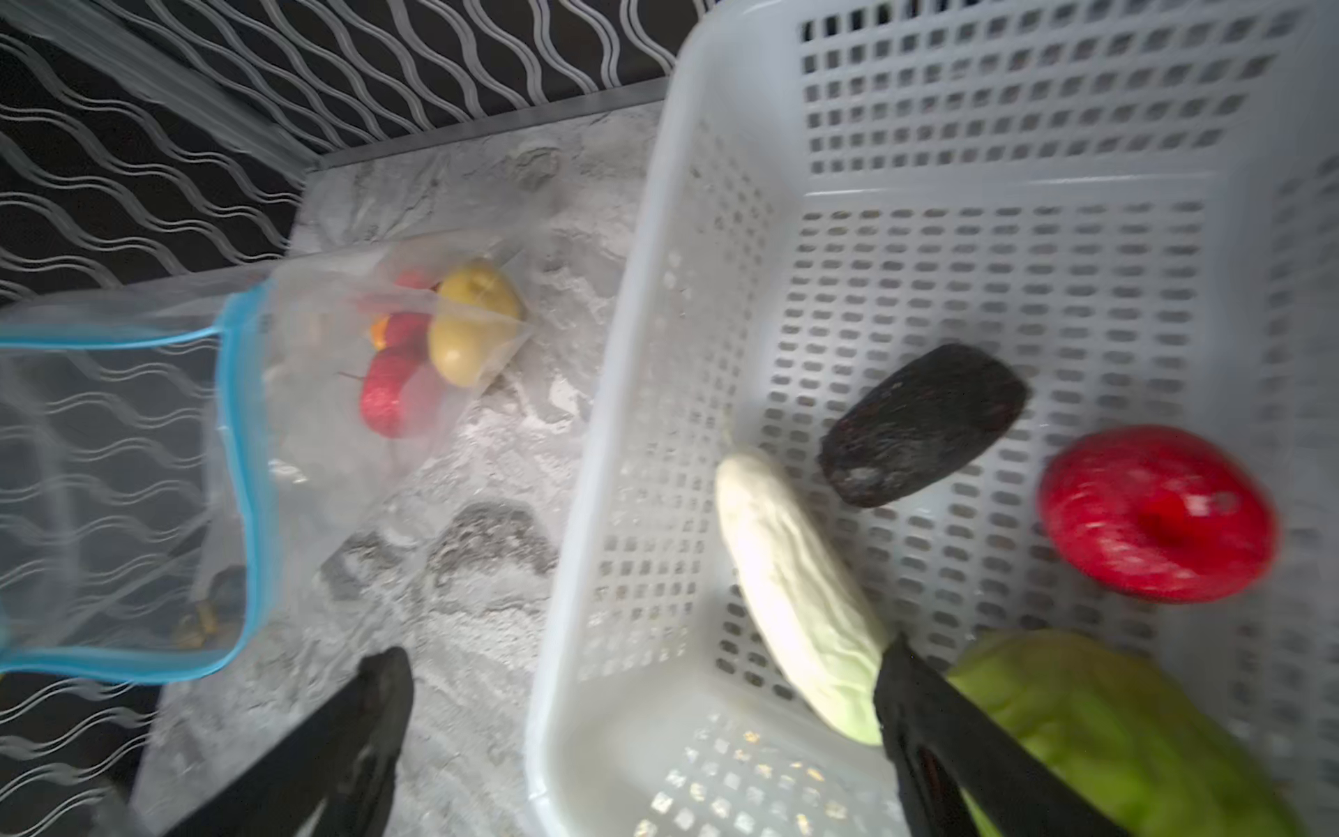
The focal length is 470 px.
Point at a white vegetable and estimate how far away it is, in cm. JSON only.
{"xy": [825, 635], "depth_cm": 19.5}
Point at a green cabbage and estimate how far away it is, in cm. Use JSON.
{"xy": [1085, 704], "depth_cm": 13.5}
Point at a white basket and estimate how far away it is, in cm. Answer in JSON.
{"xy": [1048, 181], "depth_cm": 22.6}
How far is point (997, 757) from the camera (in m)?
0.07
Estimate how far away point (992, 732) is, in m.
0.07
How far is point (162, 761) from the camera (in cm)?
49.5
